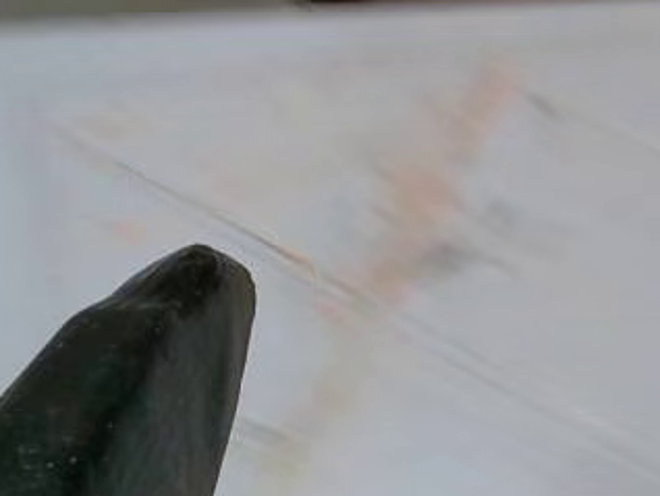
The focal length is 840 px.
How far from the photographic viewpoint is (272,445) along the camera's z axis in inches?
6.94

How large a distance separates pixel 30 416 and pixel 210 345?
0.083 ft

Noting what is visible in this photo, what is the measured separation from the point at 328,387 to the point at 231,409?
3.44 inches

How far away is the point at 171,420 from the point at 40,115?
180 mm

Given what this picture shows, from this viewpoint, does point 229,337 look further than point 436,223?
No

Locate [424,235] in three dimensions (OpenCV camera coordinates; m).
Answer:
(0.025, -0.003, 0.221)

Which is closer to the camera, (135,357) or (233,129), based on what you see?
(135,357)

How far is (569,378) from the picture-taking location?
0.194m

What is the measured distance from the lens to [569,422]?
186 millimetres

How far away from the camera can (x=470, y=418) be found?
0.184 metres

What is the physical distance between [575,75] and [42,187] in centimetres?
17.3

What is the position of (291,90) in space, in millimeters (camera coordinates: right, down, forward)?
(-11, -48, 257)

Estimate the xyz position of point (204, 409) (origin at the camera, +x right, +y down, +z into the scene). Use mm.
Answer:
(-13, 17, 89)

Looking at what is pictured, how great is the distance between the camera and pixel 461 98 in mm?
263

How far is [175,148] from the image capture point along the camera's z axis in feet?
0.769

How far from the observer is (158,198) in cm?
22.1

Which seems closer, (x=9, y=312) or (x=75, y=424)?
(x=75, y=424)

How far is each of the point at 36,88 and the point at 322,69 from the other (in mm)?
82

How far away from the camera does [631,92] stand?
27.8 cm

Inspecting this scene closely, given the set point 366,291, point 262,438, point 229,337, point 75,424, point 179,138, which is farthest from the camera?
point 179,138

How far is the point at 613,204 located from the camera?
0.237m

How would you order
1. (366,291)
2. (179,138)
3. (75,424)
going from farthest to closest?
1. (179,138)
2. (366,291)
3. (75,424)

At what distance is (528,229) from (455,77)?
0.068 metres
